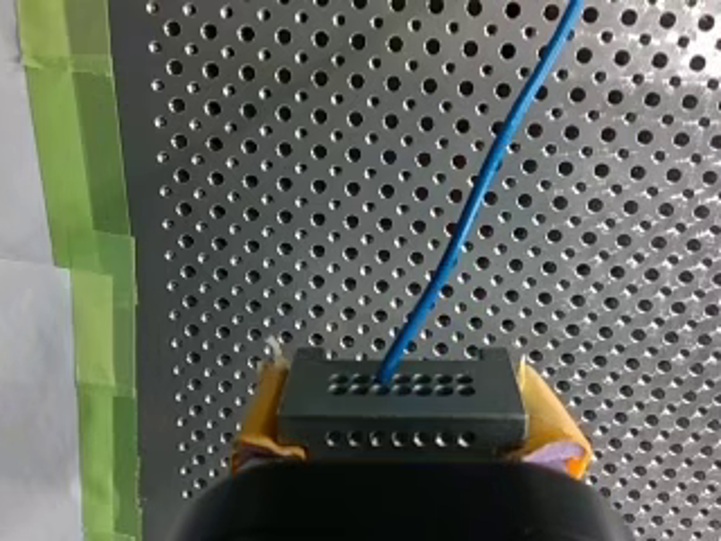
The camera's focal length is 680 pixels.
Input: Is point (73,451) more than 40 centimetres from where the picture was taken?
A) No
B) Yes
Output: B
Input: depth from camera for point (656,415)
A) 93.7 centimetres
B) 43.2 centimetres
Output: B
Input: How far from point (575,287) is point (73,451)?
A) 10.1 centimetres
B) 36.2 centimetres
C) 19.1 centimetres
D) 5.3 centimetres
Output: B
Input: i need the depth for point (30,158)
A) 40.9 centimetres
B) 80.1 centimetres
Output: A
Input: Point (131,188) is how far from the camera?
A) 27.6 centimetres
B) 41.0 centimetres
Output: B
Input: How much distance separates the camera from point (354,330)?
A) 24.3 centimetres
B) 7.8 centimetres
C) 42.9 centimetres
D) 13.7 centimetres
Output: C
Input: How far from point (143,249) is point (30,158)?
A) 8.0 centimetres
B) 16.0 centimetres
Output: A
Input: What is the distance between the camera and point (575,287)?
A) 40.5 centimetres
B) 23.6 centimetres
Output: A
